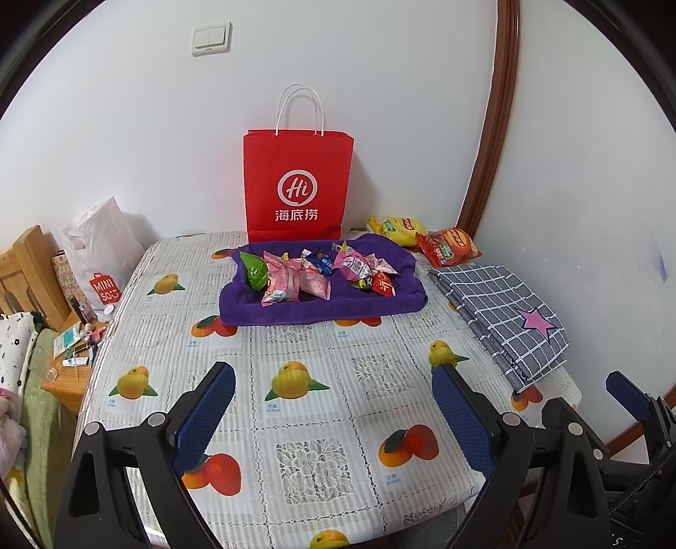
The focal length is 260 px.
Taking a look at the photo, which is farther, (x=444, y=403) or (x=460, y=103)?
(x=460, y=103)

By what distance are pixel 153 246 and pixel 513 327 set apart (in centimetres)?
88.7

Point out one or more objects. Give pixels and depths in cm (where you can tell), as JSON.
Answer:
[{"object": "yellow chip bag", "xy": [394, 230], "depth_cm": 65.9}, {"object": "wooden side table", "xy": [64, 371]}, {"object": "purple towel", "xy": [322, 306], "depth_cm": 41.9}, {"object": "red paper bag", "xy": [297, 186], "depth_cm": 51.5}, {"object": "red chip bag", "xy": [447, 249], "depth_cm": 61.5}, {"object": "worktop", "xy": [329, 380], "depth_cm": 34.9}]

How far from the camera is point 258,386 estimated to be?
32.5 centimetres

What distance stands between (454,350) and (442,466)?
21.2 centimetres

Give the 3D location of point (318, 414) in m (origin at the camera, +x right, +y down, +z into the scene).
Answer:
(-0.019, 0.153, 0.304)

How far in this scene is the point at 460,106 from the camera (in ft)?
1.79

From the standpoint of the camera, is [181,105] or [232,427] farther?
[181,105]

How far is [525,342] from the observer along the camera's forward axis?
0.39 metres

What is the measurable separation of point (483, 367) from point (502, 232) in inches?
20.51

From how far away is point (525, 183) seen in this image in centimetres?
55.1

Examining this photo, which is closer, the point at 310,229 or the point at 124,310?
the point at 124,310

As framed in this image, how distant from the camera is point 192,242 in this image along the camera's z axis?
0.60m

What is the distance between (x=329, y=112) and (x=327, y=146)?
14.1 centimetres

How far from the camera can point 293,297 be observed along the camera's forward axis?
41.4cm

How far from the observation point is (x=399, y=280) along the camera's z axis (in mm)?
513

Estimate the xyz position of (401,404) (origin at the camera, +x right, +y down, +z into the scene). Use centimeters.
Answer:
(9.2, 15.1, 32.4)

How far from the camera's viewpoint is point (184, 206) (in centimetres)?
57.9
